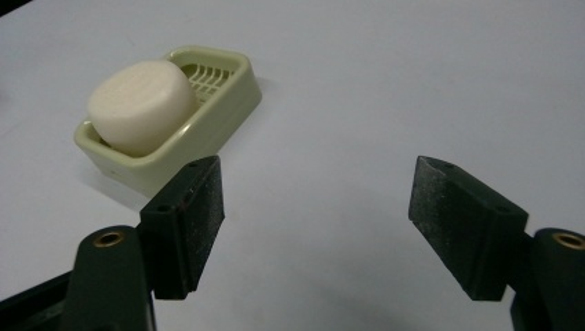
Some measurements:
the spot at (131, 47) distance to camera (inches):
13.4
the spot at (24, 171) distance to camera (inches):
9.3
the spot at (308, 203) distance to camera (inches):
7.0
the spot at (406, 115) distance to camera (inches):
8.2
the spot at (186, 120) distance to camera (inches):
7.6
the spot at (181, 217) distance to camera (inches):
2.8
